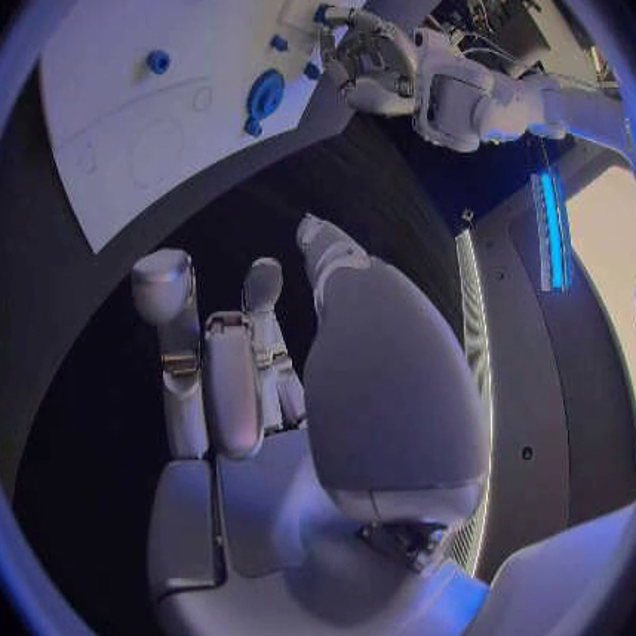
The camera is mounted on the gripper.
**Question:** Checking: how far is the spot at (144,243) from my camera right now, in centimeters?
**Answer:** Estimated at 20.3 centimeters.

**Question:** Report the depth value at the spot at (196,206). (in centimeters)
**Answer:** 26.5 centimeters or so.

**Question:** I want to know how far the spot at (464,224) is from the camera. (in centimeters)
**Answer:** The depth is 224.1 centimeters.

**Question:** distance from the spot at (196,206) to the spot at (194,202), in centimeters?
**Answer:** Around 0.8 centimeters.

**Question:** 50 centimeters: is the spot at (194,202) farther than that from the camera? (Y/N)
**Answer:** N

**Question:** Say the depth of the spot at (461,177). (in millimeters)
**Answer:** 1897 millimeters from the camera.

